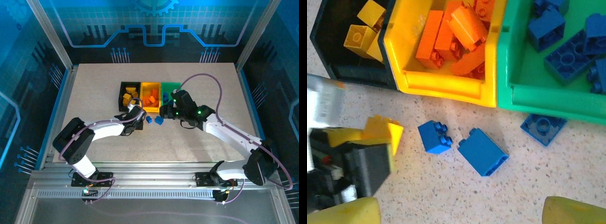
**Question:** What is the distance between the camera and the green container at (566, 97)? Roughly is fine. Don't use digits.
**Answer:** eight inches

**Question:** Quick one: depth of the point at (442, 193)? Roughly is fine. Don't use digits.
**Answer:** eleven inches

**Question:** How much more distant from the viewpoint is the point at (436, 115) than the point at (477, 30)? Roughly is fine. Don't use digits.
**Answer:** two inches

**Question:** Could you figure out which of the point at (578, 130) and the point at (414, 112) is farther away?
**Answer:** the point at (414, 112)

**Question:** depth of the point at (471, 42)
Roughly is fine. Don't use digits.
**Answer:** ten inches

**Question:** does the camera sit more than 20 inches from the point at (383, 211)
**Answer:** no

